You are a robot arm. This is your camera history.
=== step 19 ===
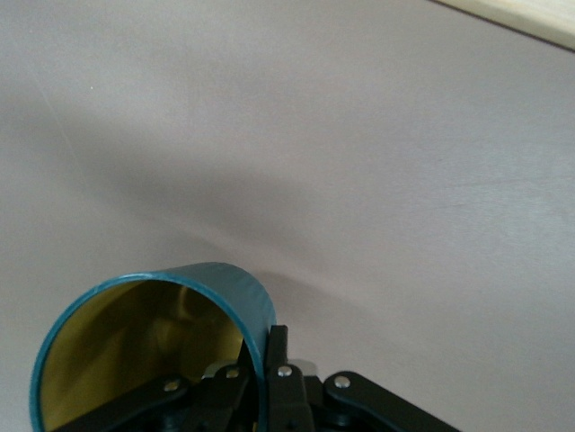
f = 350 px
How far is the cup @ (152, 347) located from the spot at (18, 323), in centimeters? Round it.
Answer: 17 centimeters.
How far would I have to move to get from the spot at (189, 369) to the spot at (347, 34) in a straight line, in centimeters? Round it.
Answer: 24 centimeters.
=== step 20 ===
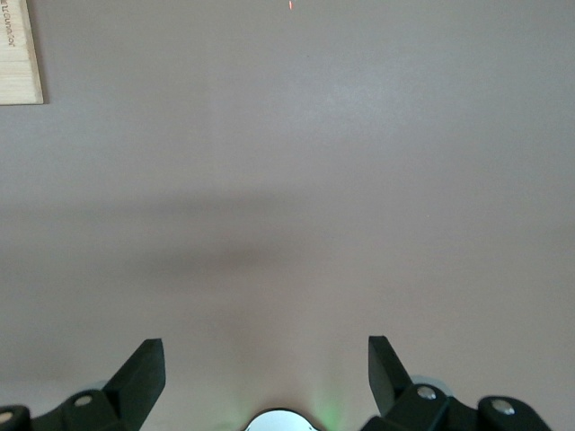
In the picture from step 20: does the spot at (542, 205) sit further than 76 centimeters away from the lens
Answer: No.
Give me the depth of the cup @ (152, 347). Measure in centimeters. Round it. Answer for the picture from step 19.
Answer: 20 centimeters.
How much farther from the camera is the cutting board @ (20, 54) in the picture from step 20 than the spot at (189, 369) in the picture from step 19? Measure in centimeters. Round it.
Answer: 34 centimeters.
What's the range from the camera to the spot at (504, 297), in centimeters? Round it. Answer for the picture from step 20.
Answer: 64 centimeters.
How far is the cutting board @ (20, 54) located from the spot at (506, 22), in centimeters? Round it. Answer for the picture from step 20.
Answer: 77 centimeters.
